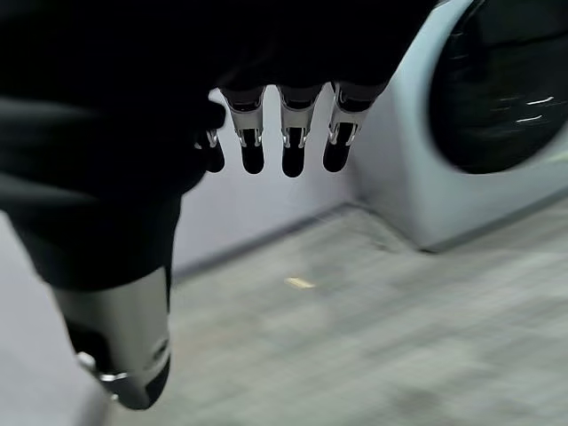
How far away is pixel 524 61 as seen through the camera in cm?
65.6

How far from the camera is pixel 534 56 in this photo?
0.65m

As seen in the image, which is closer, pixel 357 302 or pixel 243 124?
pixel 243 124

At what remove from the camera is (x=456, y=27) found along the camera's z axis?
62.9 cm

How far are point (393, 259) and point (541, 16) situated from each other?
0.69 metres

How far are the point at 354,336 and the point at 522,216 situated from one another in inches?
24.98

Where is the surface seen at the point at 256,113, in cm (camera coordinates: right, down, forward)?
(-0.7, -5.3, 13.2)

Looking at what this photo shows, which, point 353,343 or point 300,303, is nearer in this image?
point 353,343

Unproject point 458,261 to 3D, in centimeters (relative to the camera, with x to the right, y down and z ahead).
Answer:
(54.7, 10.1, 82.2)

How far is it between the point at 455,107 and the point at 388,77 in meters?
0.78

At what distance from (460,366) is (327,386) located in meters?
0.29

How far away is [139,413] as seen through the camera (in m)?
0.82

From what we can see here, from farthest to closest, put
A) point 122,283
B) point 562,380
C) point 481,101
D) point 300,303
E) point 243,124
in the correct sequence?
1. point 300,303
2. point 481,101
3. point 562,380
4. point 243,124
5. point 122,283

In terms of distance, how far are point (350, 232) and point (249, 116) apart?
1080mm

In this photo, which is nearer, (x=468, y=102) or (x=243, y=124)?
(x=243, y=124)

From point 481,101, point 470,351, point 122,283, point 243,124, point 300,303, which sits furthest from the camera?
point 300,303

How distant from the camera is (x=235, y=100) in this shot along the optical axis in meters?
0.11

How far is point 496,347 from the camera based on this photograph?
59.1 centimetres

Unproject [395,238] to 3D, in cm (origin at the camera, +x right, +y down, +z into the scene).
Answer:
(44.8, 4.2, 101.1)

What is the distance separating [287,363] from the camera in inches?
30.06

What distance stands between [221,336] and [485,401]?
70.8cm

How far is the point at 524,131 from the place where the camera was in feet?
2.39

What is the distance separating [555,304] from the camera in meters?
0.61
